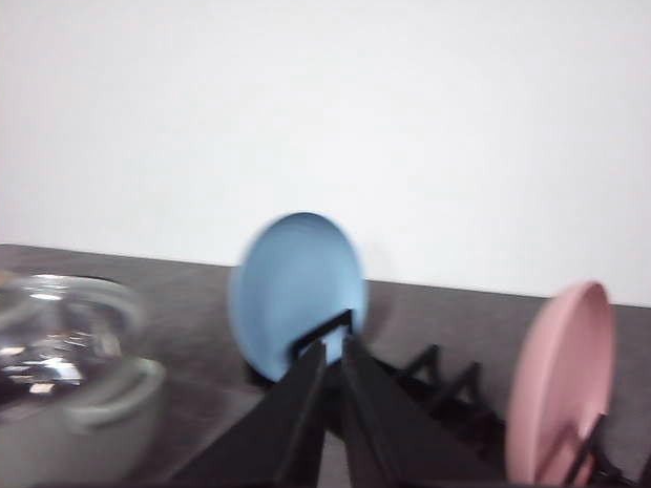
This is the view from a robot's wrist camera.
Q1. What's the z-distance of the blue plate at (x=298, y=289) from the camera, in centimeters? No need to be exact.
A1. 57 cm

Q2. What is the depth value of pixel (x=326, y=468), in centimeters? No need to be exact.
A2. 45 cm

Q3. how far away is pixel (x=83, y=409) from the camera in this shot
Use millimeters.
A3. 358 mm

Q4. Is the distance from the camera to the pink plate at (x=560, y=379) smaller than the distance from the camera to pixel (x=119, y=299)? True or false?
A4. true

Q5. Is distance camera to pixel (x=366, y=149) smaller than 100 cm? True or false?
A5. true

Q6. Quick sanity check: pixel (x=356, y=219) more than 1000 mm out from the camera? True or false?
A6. false

